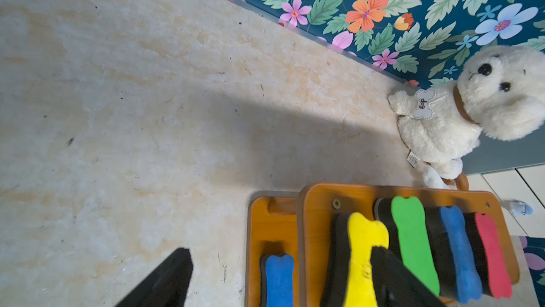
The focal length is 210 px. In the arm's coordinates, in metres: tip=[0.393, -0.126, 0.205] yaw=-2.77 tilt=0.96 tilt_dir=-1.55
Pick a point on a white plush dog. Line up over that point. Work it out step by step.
White plush dog: pixel (469, 109)
Going straight down, the gripper lands at: (214, 243)
Offset right in the picture ≈ 0.372 m
Offset up in the picture ≈ 0.188 m
Picture right, in the arm's axes = (cos(yaw), sin(yaw)) = (cos(-2.77), sin(-2.77)) = (-0.932, -0.363)
Picture up, in the arm's axes = (-sin(yaw), cos(yaw)) = (0.363, -0.932)
Move = offset right × picture right + offset up × picture up = 0.372 × (-0.932, -0.363) + 0.188 × (0.363, -0.932) = (-0.278, -0.310) m
Goal = tip + move = (0.393, -0.126) + (-0.278, -0.310) = (0.115, -0.436) m
Distance to move = √((-0.278)² + (-0.310)²) = 0.416 m
Lined up before the move (within 0.02 m)? 0.416 ≥ 0.02, so no
